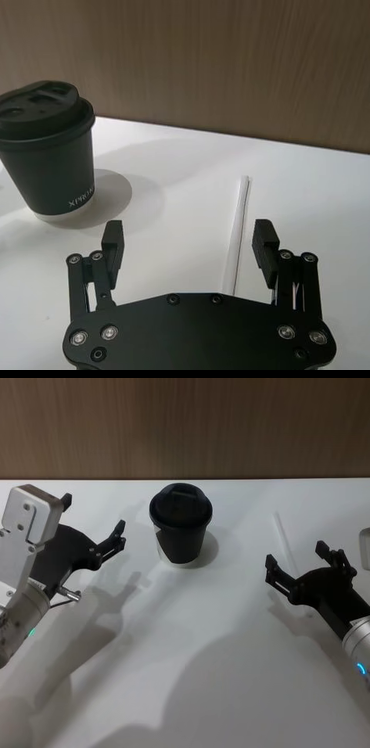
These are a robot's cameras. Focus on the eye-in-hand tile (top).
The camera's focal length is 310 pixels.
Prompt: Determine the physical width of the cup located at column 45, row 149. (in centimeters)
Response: Something like 8.3 centimeters.

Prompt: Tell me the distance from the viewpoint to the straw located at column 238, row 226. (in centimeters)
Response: Its depth is about 29.0 centimeters.

